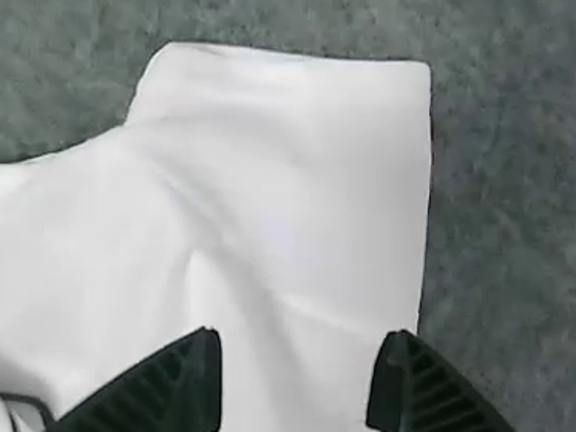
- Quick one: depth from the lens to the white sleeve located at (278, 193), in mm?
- Looking through the camera, the white sleeve located at (278, 193) is about 254 mm away.
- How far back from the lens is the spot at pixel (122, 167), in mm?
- Seen from the camera, the spot at pixel (122, 167) lies at a depth of 246 mm.
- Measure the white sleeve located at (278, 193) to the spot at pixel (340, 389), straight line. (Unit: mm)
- The actual distance between the white sleeve located at (278, 193) and the spot at pixel (340, 389) is close to 76 mm.
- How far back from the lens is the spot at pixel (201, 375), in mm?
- The distance between the lens and the spot at pixel (201, 375) is 119 mm.
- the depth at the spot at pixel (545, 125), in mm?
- The photo places the spot at pixel (545, 125) at a depth of 272 mm.
